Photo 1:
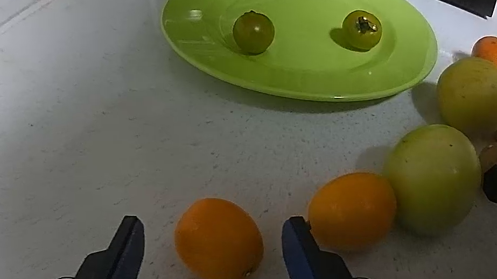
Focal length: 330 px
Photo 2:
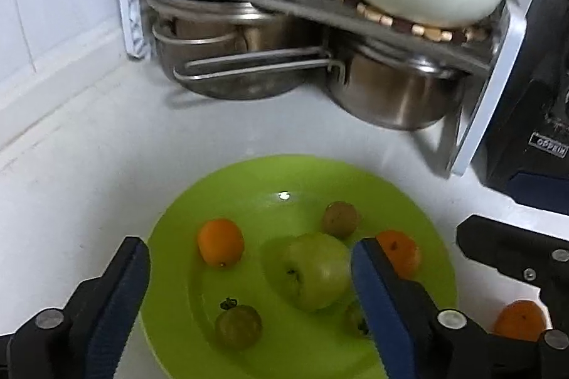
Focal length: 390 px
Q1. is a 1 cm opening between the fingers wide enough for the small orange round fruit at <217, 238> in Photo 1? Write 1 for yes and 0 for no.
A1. 0

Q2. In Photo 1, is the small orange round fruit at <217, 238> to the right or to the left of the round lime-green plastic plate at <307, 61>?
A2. left

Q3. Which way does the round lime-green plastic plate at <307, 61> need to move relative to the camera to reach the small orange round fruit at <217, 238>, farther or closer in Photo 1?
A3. closer

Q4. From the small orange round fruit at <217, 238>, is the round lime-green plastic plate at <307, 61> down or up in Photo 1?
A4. up

